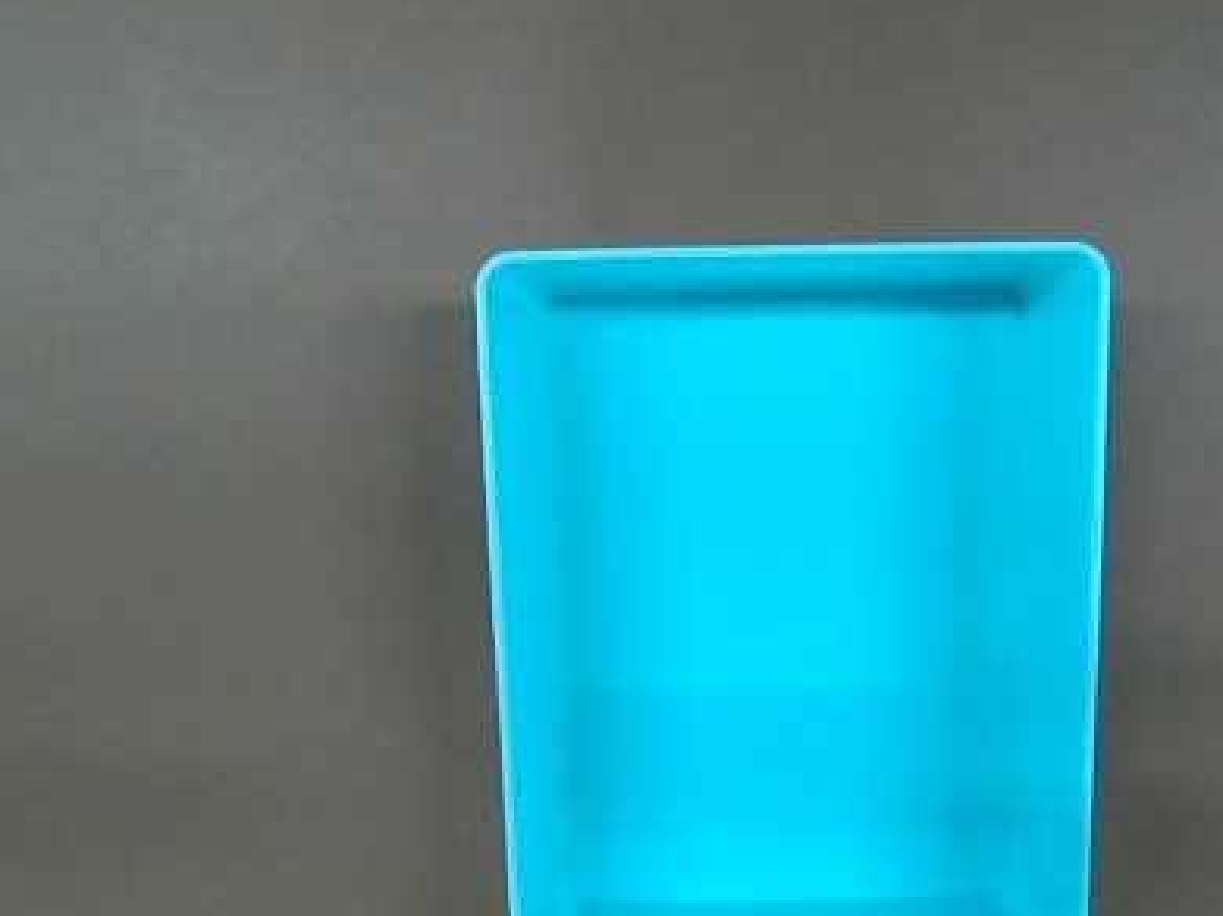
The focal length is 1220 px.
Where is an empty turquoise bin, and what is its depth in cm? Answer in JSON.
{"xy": [791, 635], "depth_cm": 57.5}
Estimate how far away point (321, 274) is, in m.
0.554
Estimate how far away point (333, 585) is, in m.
0.576
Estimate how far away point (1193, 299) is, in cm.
55.5
